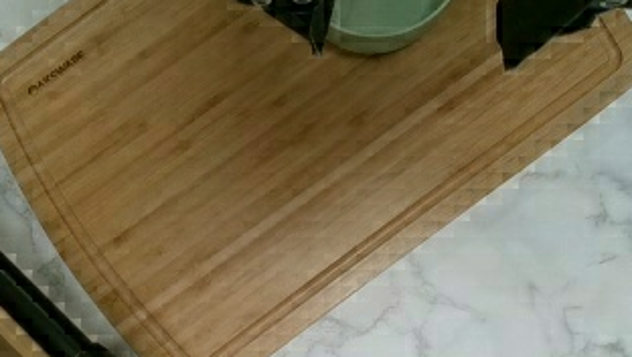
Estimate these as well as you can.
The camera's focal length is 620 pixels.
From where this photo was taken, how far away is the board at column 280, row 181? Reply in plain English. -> The board at column 280, row 181 sits about 436 millimeters away.
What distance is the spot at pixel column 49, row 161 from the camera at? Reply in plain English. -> Roughly 440 millimeters from the viewpoint.
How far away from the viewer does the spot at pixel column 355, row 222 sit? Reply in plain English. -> Looks like 433 millimeters.
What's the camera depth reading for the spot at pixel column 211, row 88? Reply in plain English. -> Depth: 445 millimeters.
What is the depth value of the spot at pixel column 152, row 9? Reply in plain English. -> It's about 452 millimeters away.
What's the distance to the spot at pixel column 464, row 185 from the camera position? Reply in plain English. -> Somewhere near 441 millimeters.
